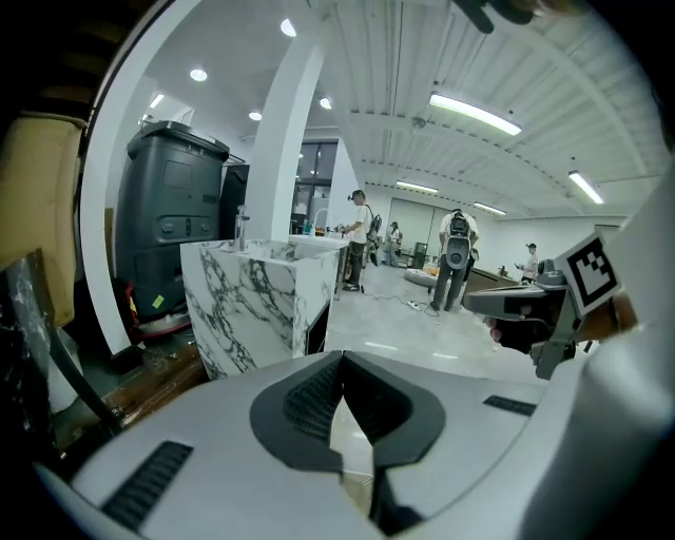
lens-to-point at (416, 296) distance: 2.79 m
sensor-to-point at (212, 289) distance: 0.39 m
distance to the point at (435, 351) minus distance to the point at (268, 271): 0.94 m
distance between the point at (332, 209) and the point at (442, 160): 4.11 m
